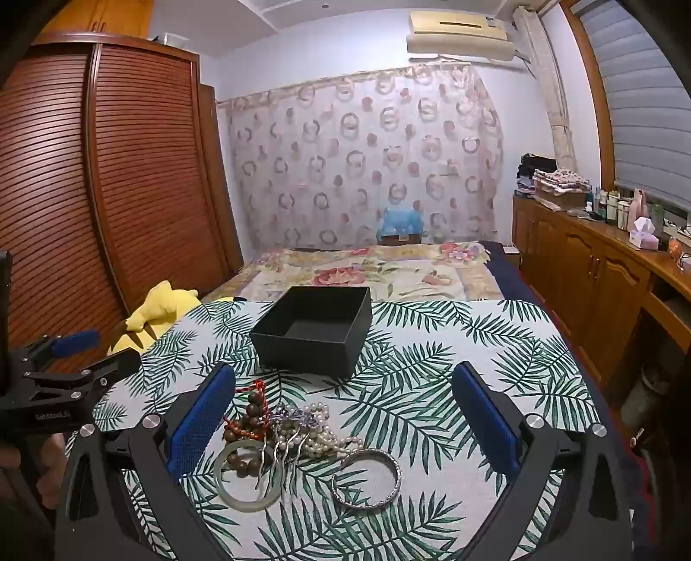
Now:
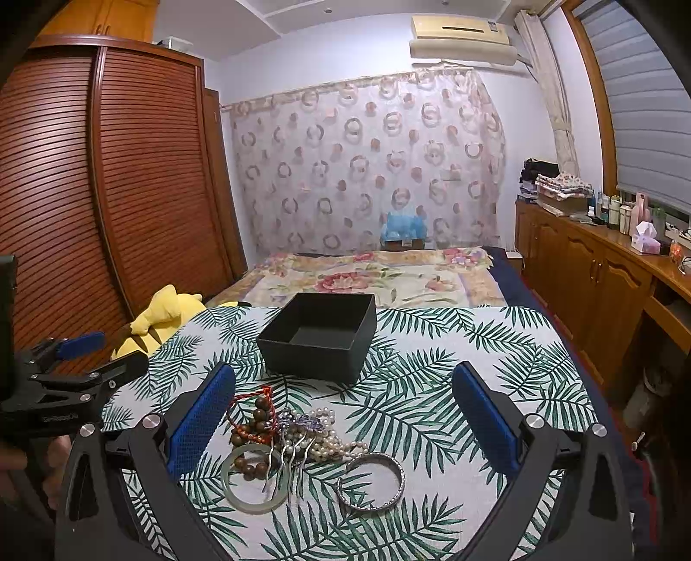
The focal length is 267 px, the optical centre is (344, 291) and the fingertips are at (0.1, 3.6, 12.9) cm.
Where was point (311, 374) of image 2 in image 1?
[305, 368]
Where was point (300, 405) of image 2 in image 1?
[294, 400]
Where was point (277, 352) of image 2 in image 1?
[271, 346]
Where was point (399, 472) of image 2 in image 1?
[395, 468]
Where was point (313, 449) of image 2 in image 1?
[306, 445]
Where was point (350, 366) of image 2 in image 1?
[345, 360]
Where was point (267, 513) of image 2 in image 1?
[260, 511]
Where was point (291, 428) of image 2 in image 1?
[284, 424]
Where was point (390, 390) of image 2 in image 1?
[386, 385]
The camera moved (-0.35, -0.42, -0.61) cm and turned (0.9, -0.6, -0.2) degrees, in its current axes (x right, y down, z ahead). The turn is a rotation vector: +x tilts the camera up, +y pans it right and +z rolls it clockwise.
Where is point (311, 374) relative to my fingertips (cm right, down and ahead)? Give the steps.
Match in image 1: (305, 368)
Lens distortion: small
Without the rotation = (305, 368) rotated by (-0.9, 0.6, 0.2) degrees = (307, 372)
Shift in x = 307 - 311 = -4 px, too small to triangulate
Depth by eye ~ 32.2 cm
Right of the camera ~ -4.1 cm
Down from the camera ~ 10.4 cm
Offset = (right, down, depth) - fingertips = (-4.1, 10.4, 32.2) - (0.1, 3.6, 12.9) = (-4.2, 6.8, 19.3) cm
Would closing now pinch that exact spot? no
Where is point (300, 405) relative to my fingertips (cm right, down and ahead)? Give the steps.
Match in image 1: (294, 400)
Lens distortion: small
Without the rotation = (294, 400) rotated by (-0.9, 0.6, 0.2) degrees = (296, 405)
Shift in x = 296 - 300 = -4 px, too small to triangulate
Depth by eye ~ 29.0 cm
Right of the camera ~ -5.1 cm
Down from the camera ~ 13.4 cm
Offset = (right, down, depth) - fingertips = (-5.1, 13.4, 29.0) - (0.1, 3.6, 12.9) = (-5.2, 9.8, 16.1) cm
Would closing now pinch that exact spot? no
